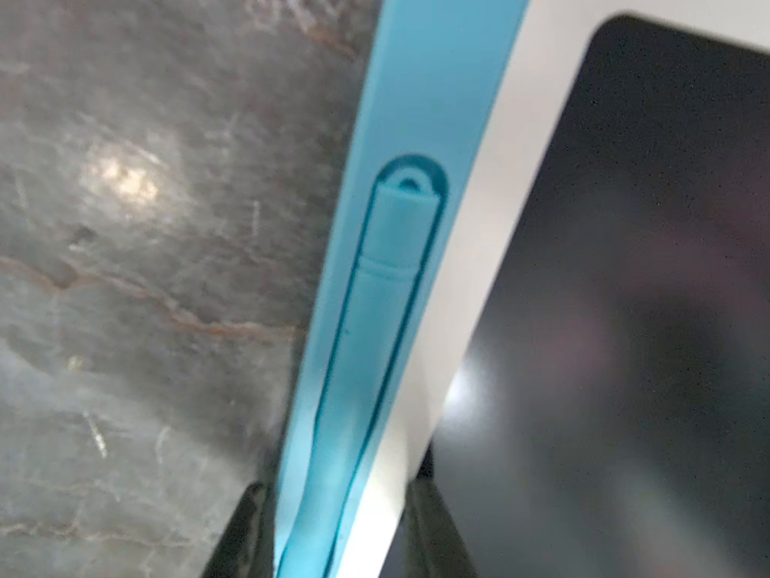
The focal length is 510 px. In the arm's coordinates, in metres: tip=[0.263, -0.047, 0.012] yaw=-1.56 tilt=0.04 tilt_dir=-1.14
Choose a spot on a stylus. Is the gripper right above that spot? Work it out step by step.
Stylus: at (386, 272)
Going straight down, the gripper lands at: (338, 509)
Error right in the picture ~ 0.008 m
Error up in the picture ~ 0.049 m
Picture right, in the arm's axes = (cos(yaw), sin(yaw)) = (cos(-1.56), sin(-1.56)) = (0.011, -1.000)
Picture up, in the arm's axes = (-sin(yaw), cos(yaw)) = (1.000, 0.011)
Move = error right * picture right + error up * picture up = 0.008 * (0.011, -1.000) + 0.049 * (1.000, 0.011) = (0.049, -0.007) m
Goal = tip + move = (0.263, -0.047) + (0.049, -0.007) = (0.312, -0.054) m
Distance to move = sqrt(0.049**2 + (-0.007)**2) = 0.049 m
Lined up (within 0.02 m)? 0.049 >= 0.02, so no
